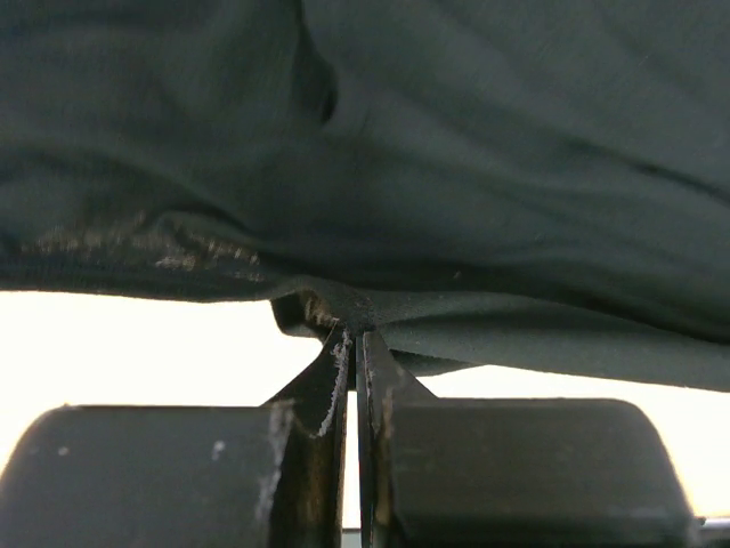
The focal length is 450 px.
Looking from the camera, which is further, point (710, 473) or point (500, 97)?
point (710, 473)

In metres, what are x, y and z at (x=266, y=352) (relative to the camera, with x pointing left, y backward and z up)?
(0.051, -0.227, -0.038)

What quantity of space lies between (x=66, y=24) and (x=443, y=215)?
0.153 m

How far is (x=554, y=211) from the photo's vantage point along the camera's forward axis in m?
0.213

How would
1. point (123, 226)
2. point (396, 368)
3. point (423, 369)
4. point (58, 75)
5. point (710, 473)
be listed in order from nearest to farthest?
point (396, 368)
point (58, 75)
point (123, 226)
point (423, 369)
point (710, 473)

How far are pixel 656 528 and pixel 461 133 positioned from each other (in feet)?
0.573

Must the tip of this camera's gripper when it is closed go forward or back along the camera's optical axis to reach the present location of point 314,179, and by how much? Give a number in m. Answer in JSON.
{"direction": "forward", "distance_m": 0.038}

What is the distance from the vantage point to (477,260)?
0.217 m

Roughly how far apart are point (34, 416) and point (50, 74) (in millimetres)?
161

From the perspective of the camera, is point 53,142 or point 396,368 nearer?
point 396,368

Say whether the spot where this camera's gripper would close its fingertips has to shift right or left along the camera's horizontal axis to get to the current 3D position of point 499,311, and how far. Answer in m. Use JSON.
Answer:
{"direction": "right", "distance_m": 0.069}

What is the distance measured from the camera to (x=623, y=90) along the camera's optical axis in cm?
18.8

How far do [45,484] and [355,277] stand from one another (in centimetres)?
18.0

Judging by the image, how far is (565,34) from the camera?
173 mm

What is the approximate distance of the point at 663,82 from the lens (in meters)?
0.191

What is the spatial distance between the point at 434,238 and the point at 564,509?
0.590 ft

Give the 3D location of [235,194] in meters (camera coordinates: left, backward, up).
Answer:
(0.053, -0.181, 0.033)

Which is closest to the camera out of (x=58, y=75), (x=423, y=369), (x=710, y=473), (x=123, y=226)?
(x=58, y=75)

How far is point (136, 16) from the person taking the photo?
14.6 centimetres

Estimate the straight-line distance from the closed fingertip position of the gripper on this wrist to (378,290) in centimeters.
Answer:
6.1

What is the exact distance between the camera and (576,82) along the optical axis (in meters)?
0.182

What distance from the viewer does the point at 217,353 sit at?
0.725 feet

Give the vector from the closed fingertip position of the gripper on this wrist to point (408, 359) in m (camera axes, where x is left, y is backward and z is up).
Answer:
(-0.026, -0.083, -0.025)

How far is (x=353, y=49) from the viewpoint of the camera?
0.534 feet

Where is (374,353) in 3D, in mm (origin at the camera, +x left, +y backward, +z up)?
(-2, -111, -19)

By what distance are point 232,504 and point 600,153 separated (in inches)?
8.65

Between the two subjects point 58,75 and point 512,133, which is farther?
point 512,133
